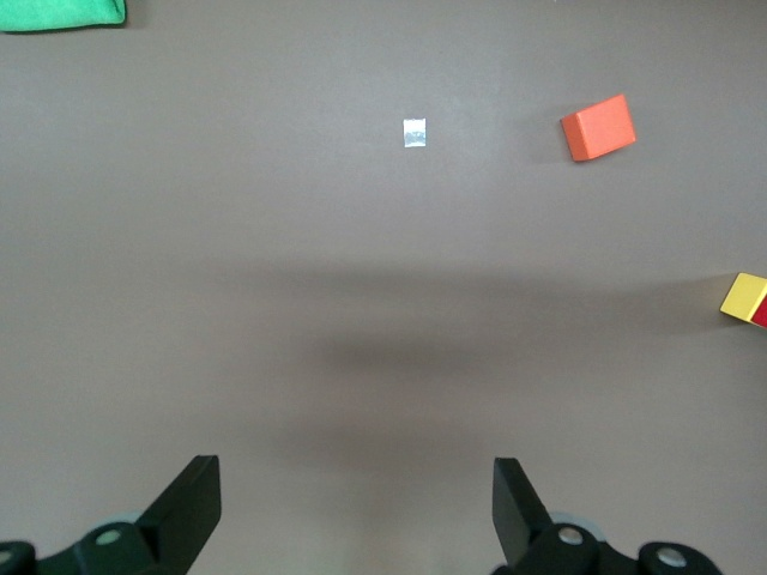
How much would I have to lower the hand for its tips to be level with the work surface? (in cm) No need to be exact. ~40 centimeters
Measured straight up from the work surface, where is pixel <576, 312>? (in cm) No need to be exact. ~0 centimeters
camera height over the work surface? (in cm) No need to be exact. ~55 centimeters
